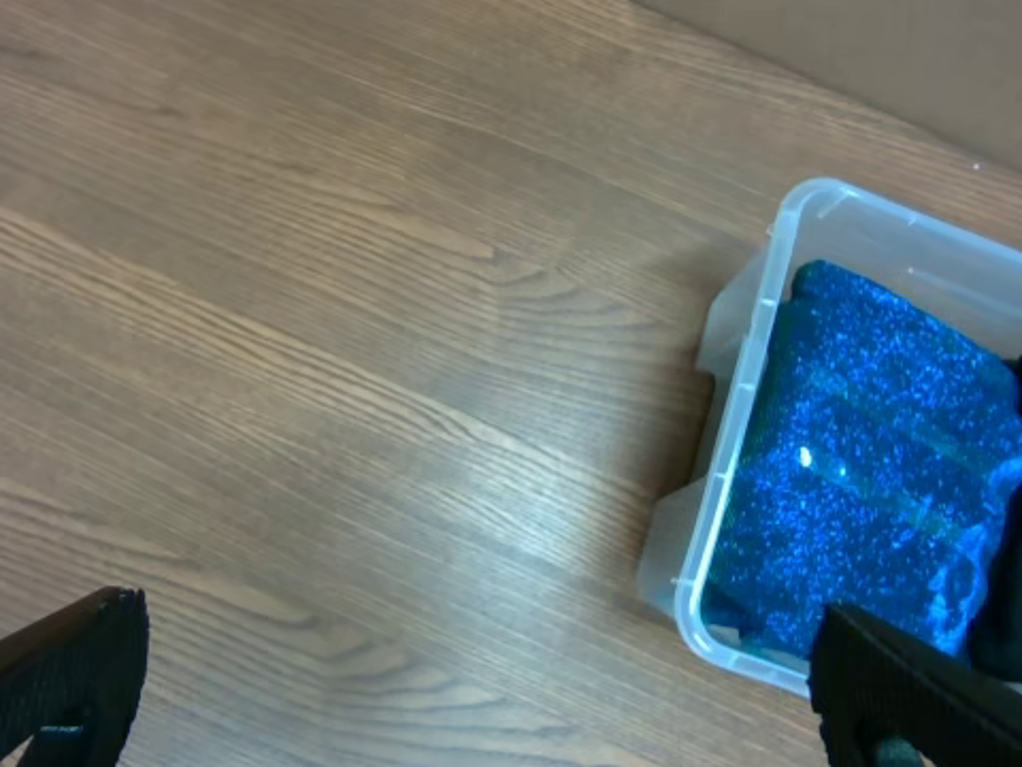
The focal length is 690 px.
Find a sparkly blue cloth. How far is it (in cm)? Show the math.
Position in the image: (886, 459)
Opposite edges: (747, 443), (1004, 513)
Size in pixels = sqrt((1004 - 747)^2 + (513 - 443)^2) = 266 px
Physical size: about 14.5 cm
Depth = focal length * physical size / size in pixels = 690 * 14.5 / 266 = 37.6 cm
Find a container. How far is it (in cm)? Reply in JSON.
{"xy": [1010, 299], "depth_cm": 42.4}
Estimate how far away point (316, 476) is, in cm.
46.3
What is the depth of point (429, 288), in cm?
50.0
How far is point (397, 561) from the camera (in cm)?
45.6
